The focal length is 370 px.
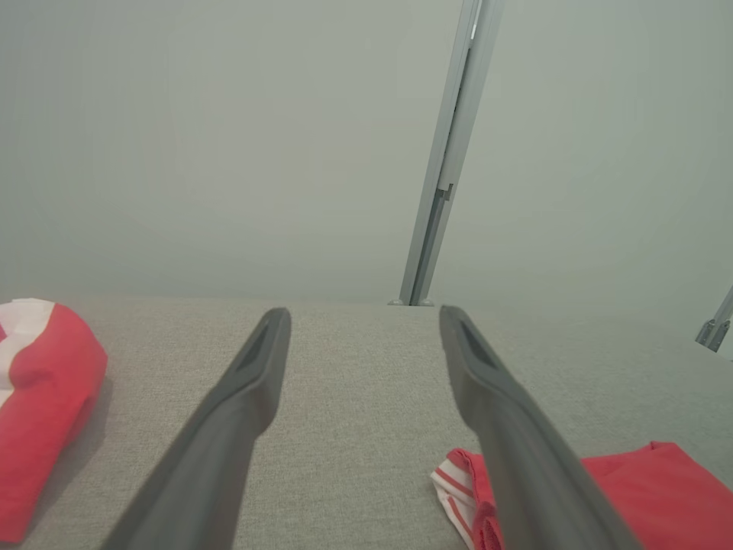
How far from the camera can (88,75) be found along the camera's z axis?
0.540m

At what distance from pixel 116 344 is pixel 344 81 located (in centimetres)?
52.1

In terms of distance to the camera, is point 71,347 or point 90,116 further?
point 90,116

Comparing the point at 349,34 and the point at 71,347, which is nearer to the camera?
the point at 71,347

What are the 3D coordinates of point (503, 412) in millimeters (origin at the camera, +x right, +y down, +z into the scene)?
(26, 27, 71)

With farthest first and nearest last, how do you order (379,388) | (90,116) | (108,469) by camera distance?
(90,116), (379,388), (108,469)

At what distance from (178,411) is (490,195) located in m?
0.698

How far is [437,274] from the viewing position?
0.828 meters

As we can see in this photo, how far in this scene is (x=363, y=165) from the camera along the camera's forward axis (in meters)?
0.691

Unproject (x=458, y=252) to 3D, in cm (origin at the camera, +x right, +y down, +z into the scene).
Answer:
(19.9, -4.8, 81.5)

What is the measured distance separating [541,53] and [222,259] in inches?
27.39

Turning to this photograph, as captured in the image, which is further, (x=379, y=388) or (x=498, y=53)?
(x=498, y=53)

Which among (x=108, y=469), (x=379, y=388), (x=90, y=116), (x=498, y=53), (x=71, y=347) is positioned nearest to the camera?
(x=108, y=469)

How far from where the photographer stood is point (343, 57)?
618mm

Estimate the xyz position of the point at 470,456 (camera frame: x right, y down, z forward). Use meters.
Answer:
(0.064, 0.112, 0.224)

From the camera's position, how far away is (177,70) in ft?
1.860

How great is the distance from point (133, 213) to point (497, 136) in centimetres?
67.2

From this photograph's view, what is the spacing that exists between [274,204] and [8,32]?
423 mm

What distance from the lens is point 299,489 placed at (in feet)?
0.720

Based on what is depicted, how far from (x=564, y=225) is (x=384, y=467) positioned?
775mm

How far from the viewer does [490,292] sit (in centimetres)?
87.4

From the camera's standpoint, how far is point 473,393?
7.9 centimetres

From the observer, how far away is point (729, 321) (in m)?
1.038
